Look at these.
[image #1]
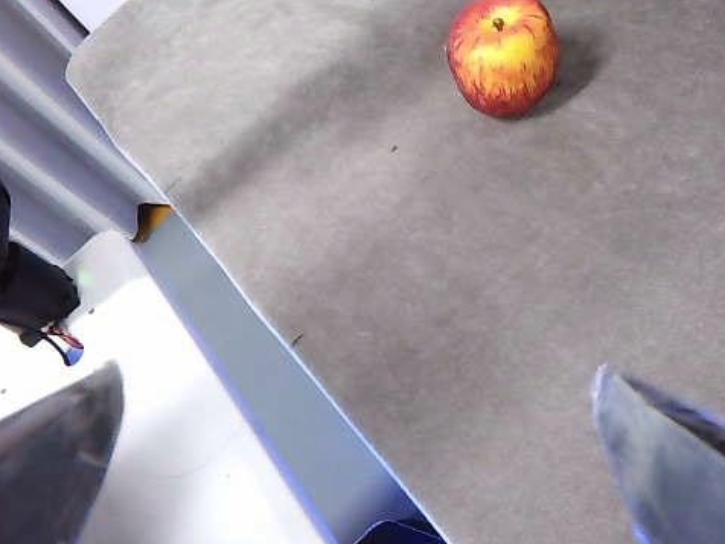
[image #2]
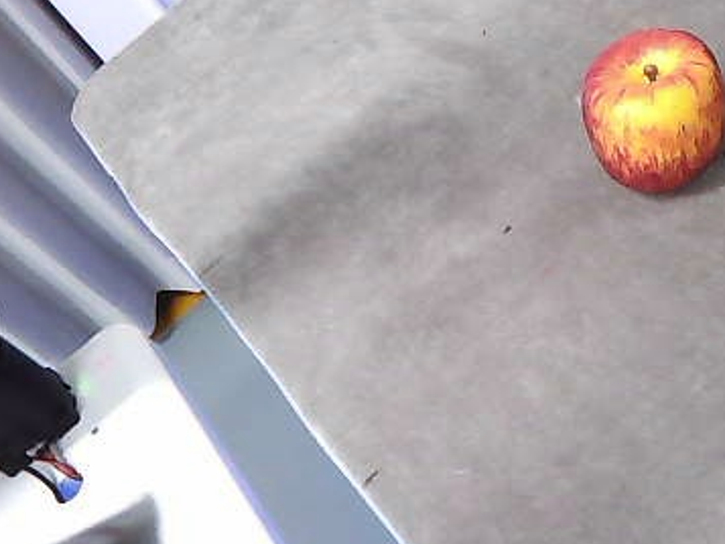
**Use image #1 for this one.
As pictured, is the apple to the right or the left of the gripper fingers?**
Right

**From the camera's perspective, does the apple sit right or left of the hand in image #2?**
Right

